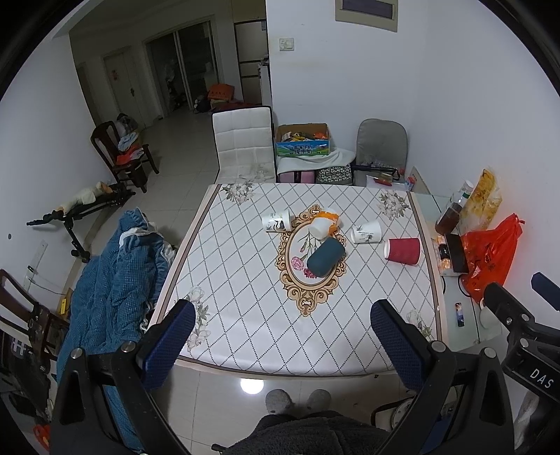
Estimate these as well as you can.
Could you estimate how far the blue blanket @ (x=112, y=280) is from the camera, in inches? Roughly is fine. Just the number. 37
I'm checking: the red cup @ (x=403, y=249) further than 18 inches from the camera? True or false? True
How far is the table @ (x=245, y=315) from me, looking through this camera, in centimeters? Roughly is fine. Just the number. 56
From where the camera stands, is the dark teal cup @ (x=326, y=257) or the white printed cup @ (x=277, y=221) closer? dark teal cup
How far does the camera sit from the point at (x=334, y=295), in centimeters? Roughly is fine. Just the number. 58
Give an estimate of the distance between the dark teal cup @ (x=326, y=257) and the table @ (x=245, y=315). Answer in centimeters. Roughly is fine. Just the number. 28
